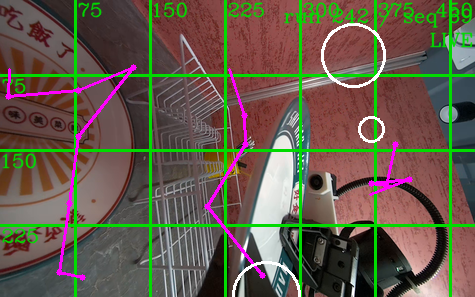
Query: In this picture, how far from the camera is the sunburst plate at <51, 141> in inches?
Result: roughly 6 inches
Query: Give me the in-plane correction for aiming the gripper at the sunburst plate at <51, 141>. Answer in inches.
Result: left by 7 inches, then up by 1 inch
